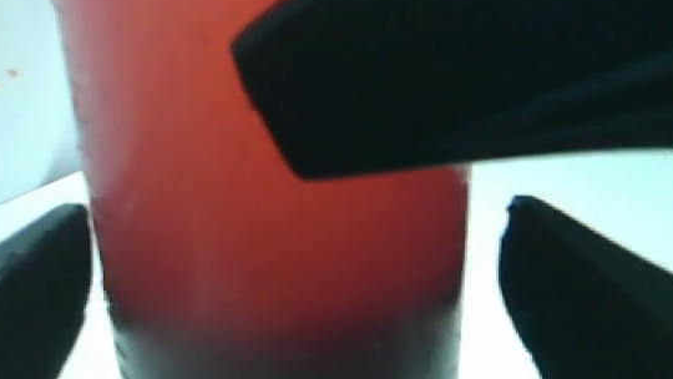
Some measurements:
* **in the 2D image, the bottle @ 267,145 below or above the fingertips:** above
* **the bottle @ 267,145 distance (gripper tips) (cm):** 5
